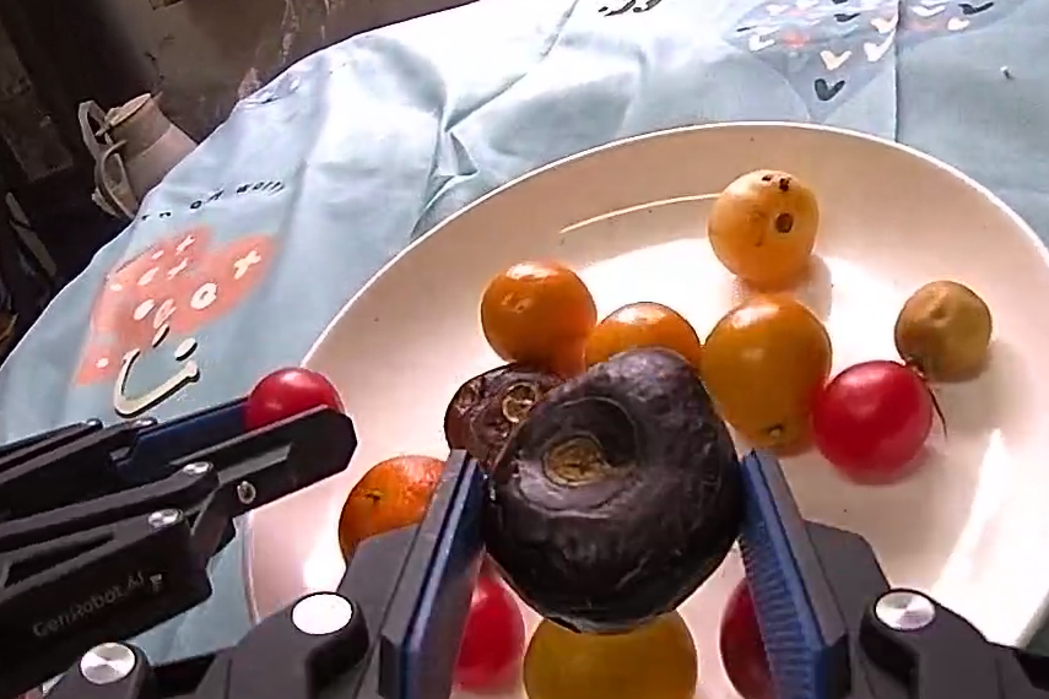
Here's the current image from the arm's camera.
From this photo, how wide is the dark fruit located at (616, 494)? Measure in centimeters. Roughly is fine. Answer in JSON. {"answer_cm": 4}
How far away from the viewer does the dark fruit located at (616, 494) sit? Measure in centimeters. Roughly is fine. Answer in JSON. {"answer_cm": 11}
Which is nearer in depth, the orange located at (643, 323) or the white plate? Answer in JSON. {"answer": "white plate"}
